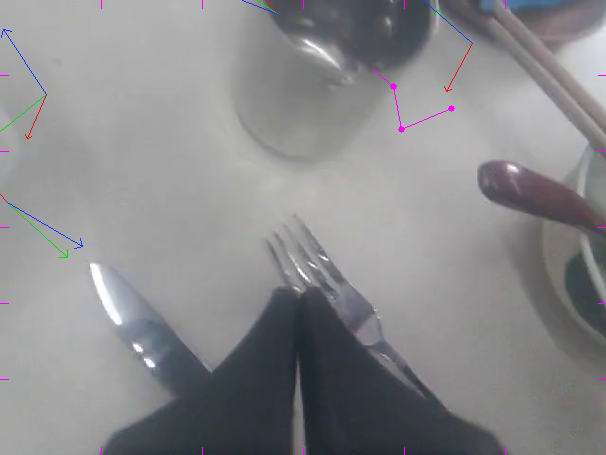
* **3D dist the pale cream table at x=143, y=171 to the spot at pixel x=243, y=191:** 5 cm
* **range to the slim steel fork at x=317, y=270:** 21 cm
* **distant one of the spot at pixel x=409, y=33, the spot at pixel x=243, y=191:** The spot at pixel x=243, y=191
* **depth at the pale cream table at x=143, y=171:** 21 cm
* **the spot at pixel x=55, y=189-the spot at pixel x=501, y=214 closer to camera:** The spot at pixel x=55, y=189
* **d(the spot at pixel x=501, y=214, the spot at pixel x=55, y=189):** 21 cm
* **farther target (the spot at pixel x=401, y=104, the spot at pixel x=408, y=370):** The spot at pixel x=401, y=104
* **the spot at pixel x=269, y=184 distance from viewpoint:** 22 cm
